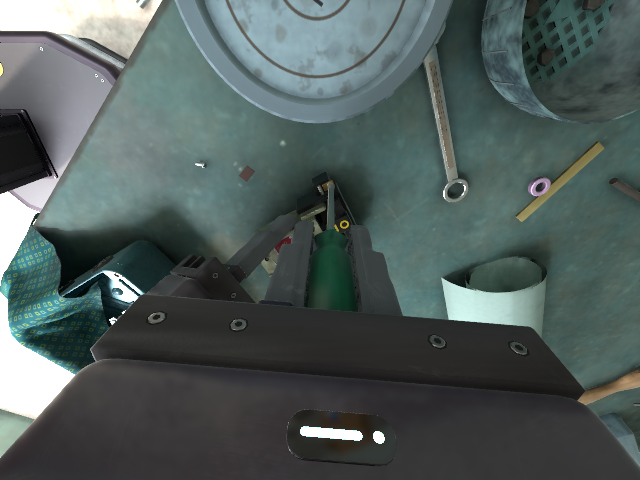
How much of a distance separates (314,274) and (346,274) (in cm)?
1.4

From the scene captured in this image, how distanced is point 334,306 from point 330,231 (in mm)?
60

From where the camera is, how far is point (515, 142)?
280mm

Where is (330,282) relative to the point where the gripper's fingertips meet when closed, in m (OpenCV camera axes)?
(-0.002, 0.018, -0.055)

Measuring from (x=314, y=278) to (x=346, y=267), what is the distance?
1.7cm

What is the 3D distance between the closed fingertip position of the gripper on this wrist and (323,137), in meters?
0.141

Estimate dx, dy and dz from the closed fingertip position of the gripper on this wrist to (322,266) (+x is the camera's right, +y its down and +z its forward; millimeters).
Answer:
(-5, 13, -43)

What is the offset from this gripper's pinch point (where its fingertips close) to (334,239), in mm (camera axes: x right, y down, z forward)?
(1, 1, -18)

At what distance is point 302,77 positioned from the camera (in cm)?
15.4

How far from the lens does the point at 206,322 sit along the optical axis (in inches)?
2.74

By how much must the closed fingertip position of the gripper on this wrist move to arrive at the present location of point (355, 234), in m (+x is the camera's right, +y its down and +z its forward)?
(0.013, -0.002, -0.016)

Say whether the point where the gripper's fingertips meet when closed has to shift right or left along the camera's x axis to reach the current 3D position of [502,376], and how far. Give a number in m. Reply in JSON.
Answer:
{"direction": "right", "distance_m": 0.035}

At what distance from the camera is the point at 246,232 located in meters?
0.311

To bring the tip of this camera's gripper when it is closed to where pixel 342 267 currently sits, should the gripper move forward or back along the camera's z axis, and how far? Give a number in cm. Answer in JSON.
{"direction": "back", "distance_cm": 4.2}

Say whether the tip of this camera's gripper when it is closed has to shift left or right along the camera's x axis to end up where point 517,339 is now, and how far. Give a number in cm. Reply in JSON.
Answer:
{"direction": "right", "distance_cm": 4.6}

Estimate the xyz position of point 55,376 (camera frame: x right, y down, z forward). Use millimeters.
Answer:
(-1543, 796, 1607)

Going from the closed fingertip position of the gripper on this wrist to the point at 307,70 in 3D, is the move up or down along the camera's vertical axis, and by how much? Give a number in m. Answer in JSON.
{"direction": "up", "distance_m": 0.093}

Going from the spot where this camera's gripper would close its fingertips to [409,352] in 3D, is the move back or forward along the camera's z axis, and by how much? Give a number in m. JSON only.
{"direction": "back", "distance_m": 0.098}

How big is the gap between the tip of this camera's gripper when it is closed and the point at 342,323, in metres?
0.094

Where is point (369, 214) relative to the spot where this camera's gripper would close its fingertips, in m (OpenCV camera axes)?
(0.049, -0.027, 0.146)
